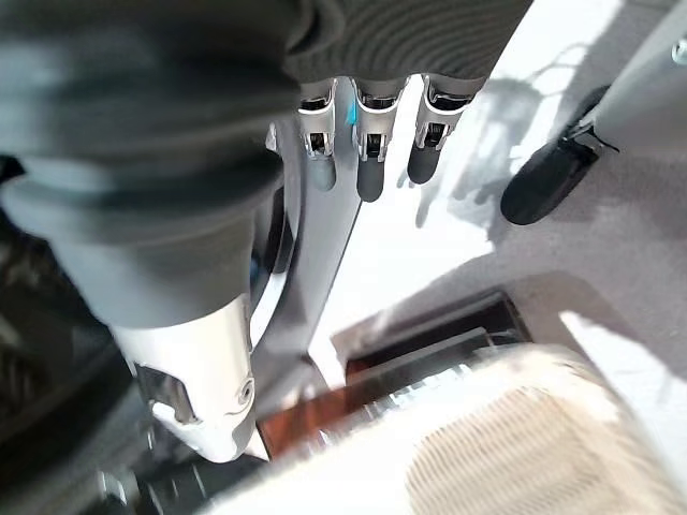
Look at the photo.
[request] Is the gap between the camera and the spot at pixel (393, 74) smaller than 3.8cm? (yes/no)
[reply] No
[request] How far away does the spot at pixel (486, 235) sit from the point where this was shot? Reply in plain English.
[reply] 52.2cm, roughly.
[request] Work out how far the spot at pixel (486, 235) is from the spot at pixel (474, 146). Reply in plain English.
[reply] Estimated: 13.5cm.
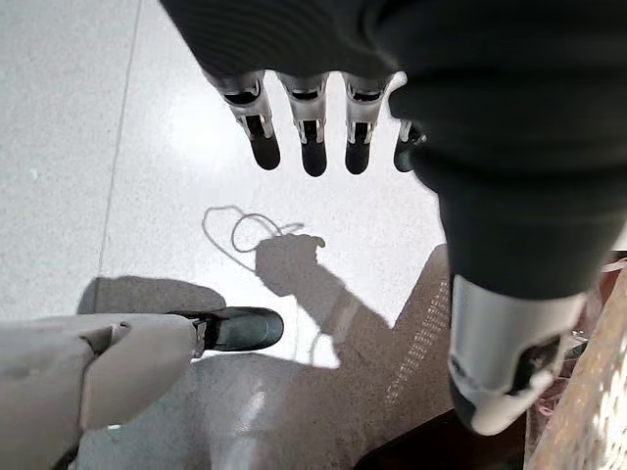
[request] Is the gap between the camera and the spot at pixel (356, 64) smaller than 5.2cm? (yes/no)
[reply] No
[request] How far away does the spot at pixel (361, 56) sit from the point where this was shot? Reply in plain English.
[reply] 7.4cm, roughly.
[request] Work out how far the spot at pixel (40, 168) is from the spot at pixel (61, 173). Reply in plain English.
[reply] Estimated: 3.1cm.
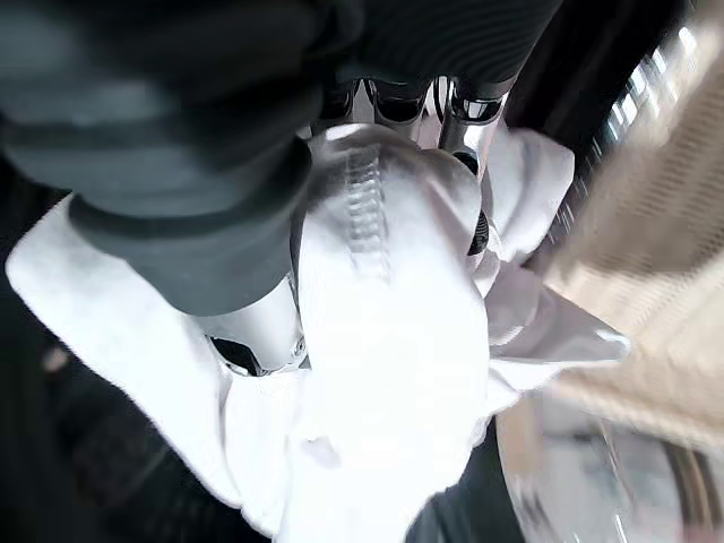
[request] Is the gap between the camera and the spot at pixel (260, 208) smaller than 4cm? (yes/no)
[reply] No
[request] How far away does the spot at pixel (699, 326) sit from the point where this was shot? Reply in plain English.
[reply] 33.6cm, roughly.
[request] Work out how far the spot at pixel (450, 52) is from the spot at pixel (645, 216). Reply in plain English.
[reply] Estimated: 31.1cm.
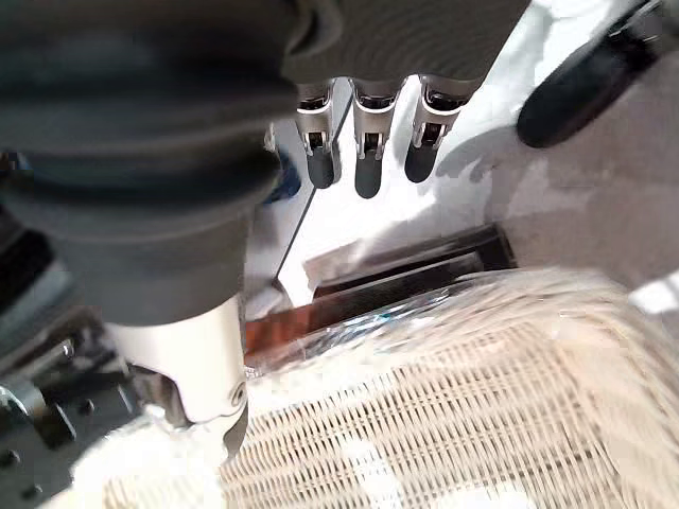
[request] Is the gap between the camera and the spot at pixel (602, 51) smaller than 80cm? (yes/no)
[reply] Yes
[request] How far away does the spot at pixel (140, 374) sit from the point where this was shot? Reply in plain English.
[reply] 7.9cm, roughly.
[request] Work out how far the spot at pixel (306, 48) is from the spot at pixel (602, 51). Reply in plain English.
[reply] Estimated: 46.3cm.
